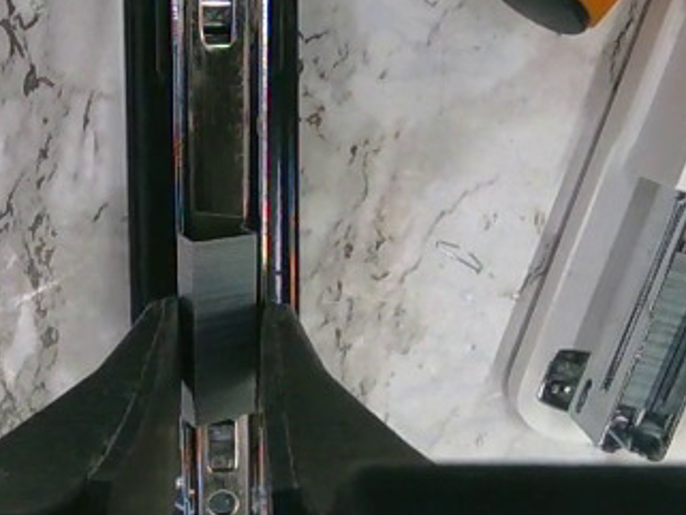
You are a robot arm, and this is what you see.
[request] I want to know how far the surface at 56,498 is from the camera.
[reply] 64 millimetres.
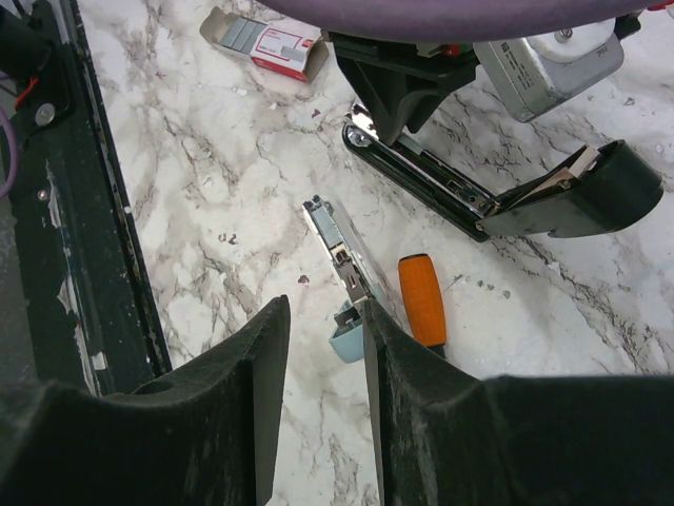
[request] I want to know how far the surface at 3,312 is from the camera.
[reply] 430 millimetres.
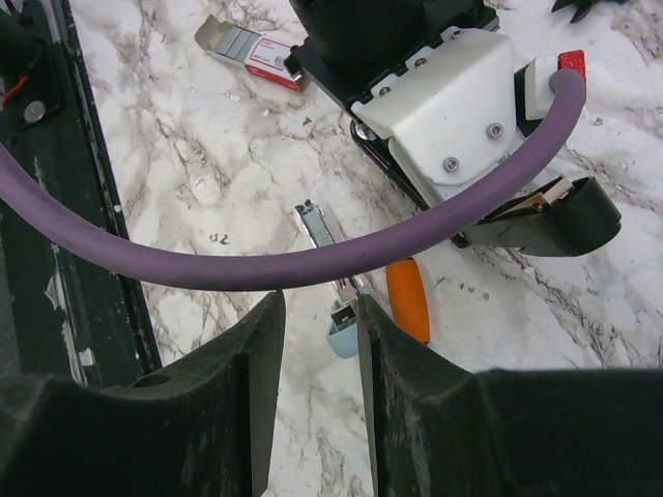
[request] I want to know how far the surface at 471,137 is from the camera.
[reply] 148 millimetres.
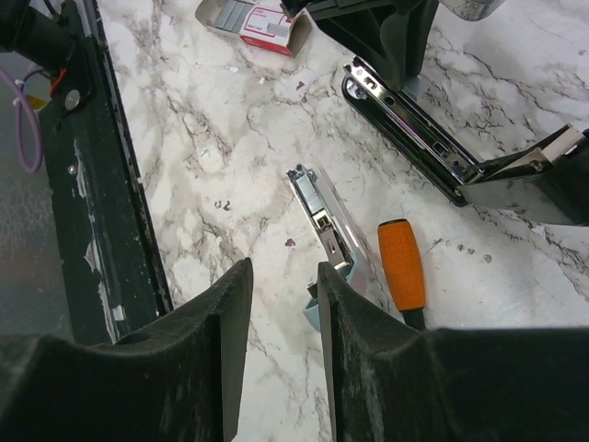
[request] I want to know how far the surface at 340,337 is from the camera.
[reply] 79 millimetres.
